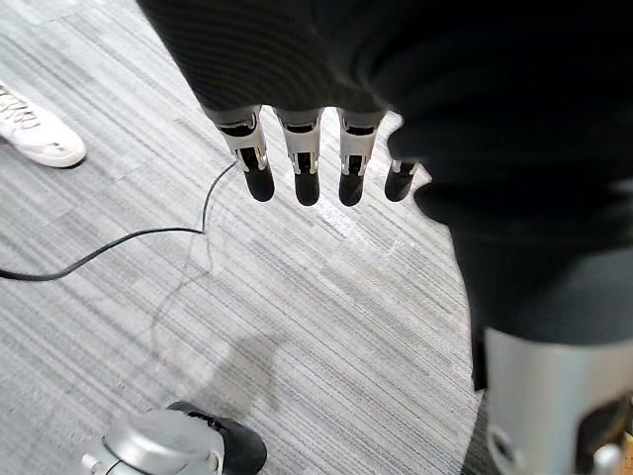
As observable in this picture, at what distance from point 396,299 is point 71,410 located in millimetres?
636

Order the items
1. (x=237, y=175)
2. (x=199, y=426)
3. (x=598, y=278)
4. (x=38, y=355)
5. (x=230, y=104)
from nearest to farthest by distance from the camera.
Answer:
(x=598, y=278)
(x=230, y=104)
(x=199, y=426)
(x=38, y=355)
(x=237, y=175)

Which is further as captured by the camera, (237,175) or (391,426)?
(237,175)

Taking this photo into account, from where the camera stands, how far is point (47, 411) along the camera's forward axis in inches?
17.13

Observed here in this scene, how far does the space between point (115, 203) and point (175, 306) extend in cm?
24.5

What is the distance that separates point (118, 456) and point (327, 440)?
398 millimetres

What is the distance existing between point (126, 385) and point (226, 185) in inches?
17.17

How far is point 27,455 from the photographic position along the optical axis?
1.337 ft

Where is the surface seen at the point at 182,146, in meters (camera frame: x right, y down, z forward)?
(-0.336, -0.236, 0.702)

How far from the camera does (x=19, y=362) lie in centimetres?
44.5

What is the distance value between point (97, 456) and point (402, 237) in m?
0.739

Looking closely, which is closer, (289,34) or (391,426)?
(289,34)

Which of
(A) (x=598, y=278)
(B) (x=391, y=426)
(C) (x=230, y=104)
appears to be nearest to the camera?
(A) (x=598, y=278)

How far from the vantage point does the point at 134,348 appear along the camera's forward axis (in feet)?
1.656

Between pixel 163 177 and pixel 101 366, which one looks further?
pixel 163 177

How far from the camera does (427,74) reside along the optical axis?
1.91 inches

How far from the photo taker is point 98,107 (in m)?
0.668

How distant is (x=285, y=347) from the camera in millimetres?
589

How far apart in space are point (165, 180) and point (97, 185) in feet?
0.402

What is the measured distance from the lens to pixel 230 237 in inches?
25.49

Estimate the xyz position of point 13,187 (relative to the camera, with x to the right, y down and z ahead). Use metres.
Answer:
(-0.575, -0.110, 0.542)

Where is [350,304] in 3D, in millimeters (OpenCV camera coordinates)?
(58, 130, 680)

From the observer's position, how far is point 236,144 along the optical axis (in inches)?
5.18
